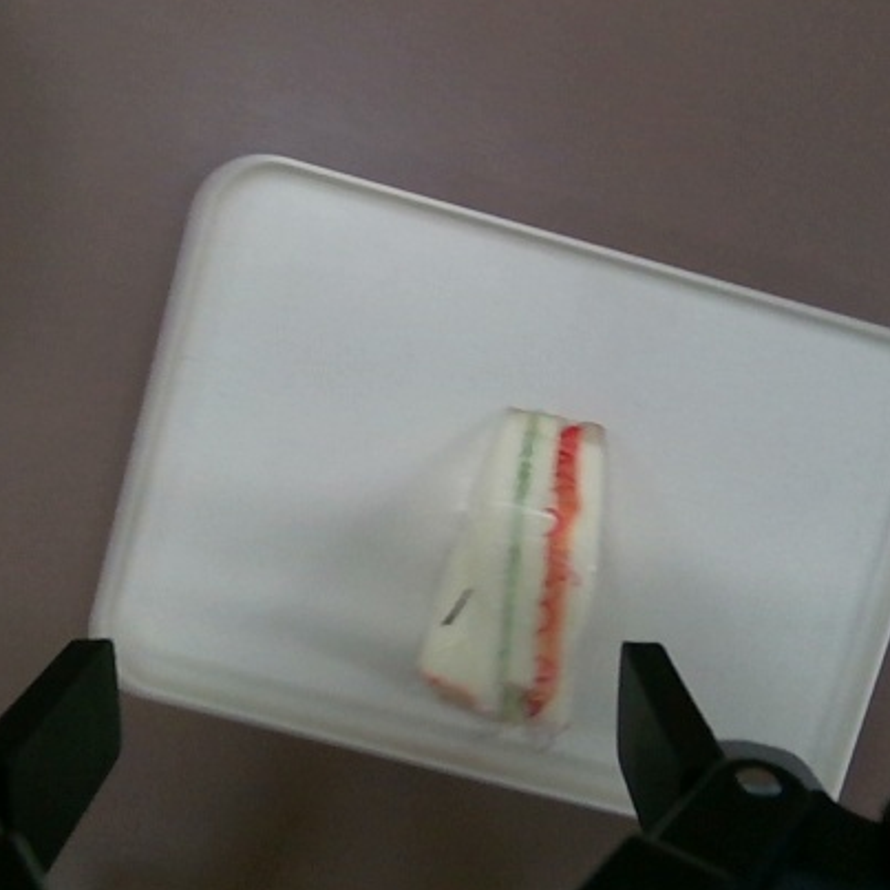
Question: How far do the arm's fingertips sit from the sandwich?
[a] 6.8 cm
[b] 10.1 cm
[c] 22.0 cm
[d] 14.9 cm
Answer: c

